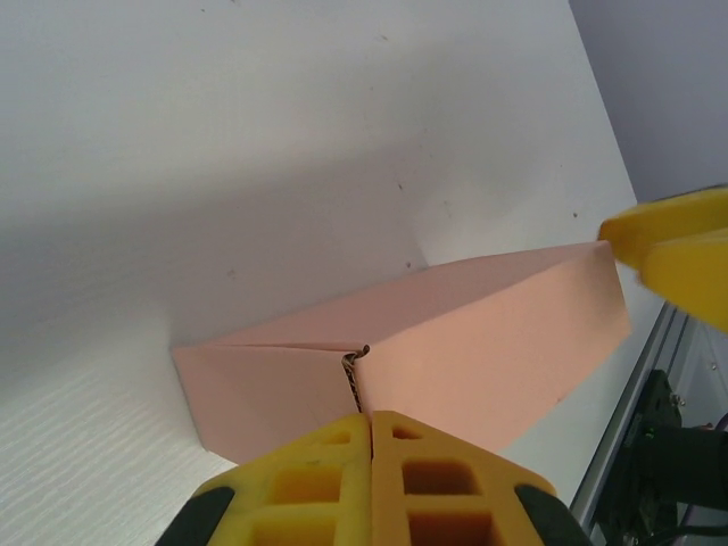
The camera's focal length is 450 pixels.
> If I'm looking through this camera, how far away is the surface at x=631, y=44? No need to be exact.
roughly 50 centimeters
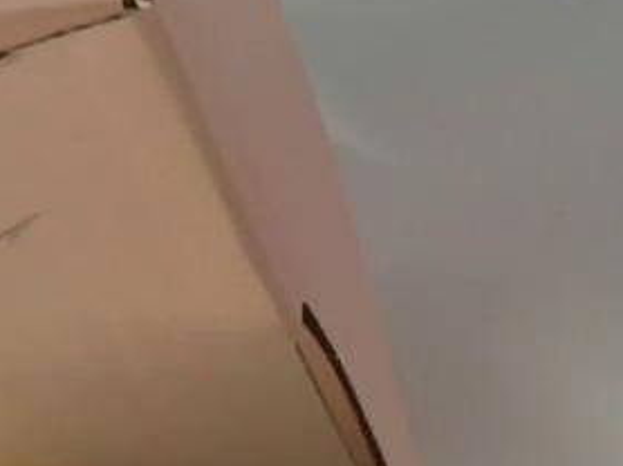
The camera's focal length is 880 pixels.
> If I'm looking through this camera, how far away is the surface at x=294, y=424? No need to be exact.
roughly 9 centimeters
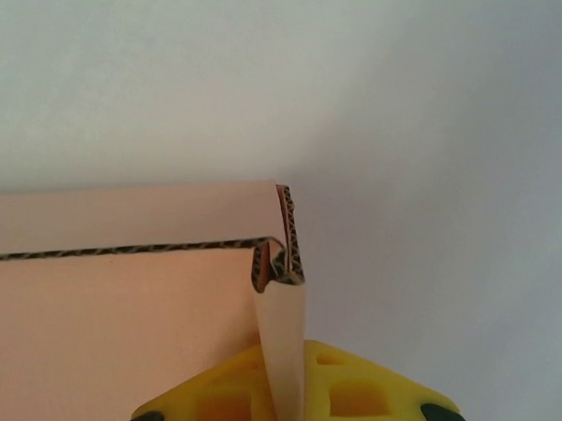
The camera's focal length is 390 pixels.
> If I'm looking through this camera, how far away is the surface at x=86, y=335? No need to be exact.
roughly 11 centimeters
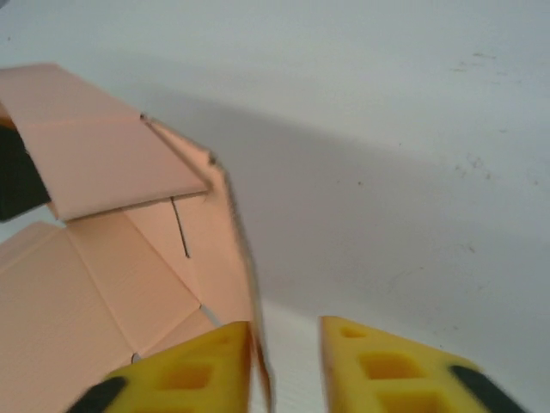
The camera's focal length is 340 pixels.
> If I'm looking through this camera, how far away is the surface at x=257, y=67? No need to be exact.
roughly 39 centimeters
